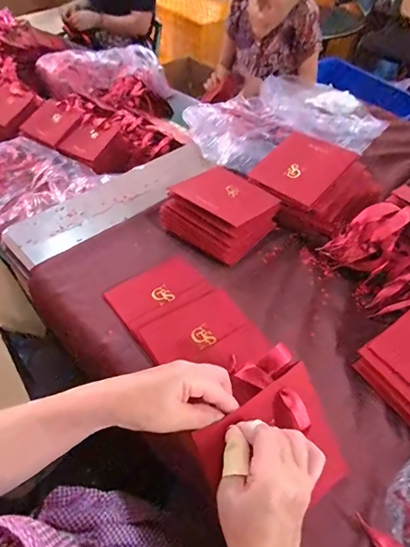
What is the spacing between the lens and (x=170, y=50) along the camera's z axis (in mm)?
2463

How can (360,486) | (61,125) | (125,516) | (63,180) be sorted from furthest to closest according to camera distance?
1. (61,125)
2. (63,180)
3. (125,516)
4. (360,486)

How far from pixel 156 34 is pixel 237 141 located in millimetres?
1692

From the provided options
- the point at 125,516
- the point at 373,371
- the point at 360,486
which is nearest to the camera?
the point at 360,486

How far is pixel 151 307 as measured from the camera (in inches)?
21.52

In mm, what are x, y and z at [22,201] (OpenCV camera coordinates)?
(-483, -190, 1002)

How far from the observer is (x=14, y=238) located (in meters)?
0.645

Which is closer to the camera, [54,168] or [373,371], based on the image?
[373,371]

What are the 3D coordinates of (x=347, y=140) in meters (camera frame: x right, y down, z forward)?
(0.318, -0.298, 0.844)

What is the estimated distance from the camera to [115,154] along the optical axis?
1.127 meters

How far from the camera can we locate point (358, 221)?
22.75 inches

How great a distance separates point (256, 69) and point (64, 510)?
5.047 feet

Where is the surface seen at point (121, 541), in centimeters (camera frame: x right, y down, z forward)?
(-11.6, 37.3, 52.6)

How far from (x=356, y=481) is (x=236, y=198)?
0.426 m

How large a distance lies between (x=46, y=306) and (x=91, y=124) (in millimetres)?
765

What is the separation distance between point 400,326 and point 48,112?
1.163 m

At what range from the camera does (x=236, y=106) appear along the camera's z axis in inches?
34.72

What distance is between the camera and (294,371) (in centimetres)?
39.5

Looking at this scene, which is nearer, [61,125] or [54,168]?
[54,168]

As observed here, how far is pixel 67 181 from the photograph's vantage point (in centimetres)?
98.5

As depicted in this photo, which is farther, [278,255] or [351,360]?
[278,255]

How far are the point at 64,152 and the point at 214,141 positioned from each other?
0.530 m

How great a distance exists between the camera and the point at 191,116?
2.850 feet
